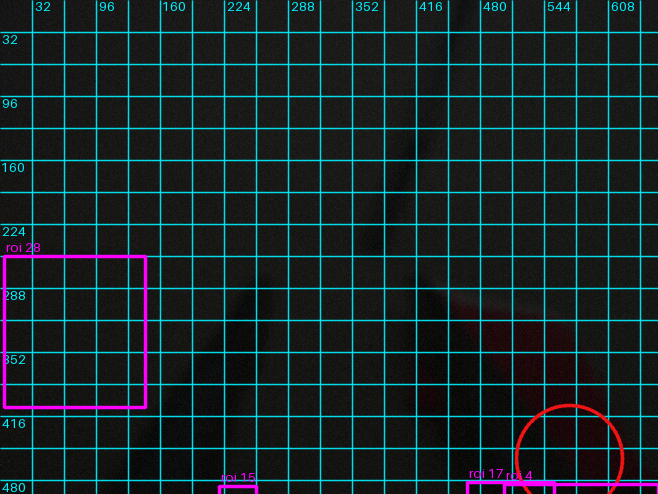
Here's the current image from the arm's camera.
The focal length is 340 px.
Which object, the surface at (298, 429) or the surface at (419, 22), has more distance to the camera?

surface at (419, 22)

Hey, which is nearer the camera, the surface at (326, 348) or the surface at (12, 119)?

surface at (326, 348)

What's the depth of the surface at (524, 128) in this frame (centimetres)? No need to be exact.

62

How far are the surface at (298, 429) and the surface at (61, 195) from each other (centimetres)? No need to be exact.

38

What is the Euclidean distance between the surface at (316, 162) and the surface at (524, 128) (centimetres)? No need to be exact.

40

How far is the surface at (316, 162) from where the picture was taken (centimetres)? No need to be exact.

68

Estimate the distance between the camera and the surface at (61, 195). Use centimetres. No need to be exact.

39

